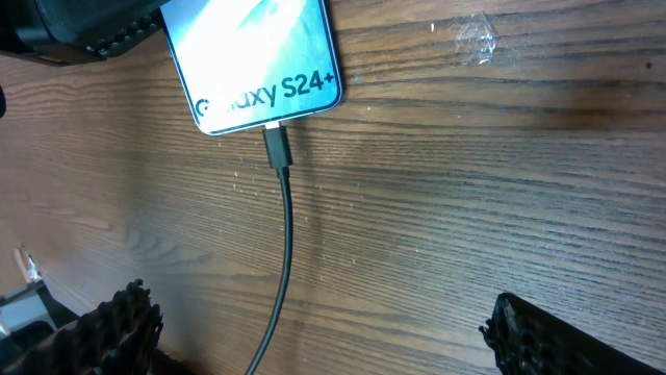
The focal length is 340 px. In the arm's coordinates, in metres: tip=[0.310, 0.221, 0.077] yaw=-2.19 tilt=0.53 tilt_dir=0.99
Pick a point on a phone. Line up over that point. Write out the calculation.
Phone: pixel (253, 51)
Spot straight below the gripper: (422, 192)
Gap right in the picture ≈ -0.087 m
Gap up in the picture ≈ 0.061 m
Picture right, in the arm's axes = (cos(yaw), sin(yaw)) = (cos(-2.19), sin(-2.19)) = (-0.580, -0.814)
Picture up, in the arm's axes = (-sin(yaw), cos(yaw)) = (0.814, -0.580)
Move = gap right · picture right + gap up · picture up = -0.087 · (-0.580, -0.814) + 0.061 · (0.814, -0.580) = (0.100, 0.035) m
Goal = tip + move = (0.310, 0.221) + (0.100, 0.035) = (0.410, 0.256) m
Distance to move = √(0.100² + 0.035²) = 0.106 m
Lined up already (within 0.02 m)? 0.106 ≥ 0.02, so no
